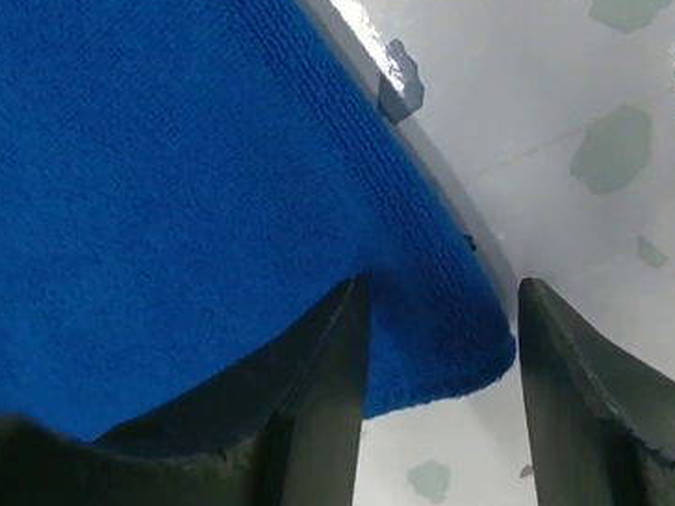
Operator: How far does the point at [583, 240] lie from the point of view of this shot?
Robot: 14.2 centimetres
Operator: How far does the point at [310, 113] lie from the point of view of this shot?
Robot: 13.9 centimetres
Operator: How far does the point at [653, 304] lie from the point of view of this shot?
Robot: 14.5 centimetres
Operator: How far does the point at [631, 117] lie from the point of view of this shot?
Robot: 12.6 centimetres
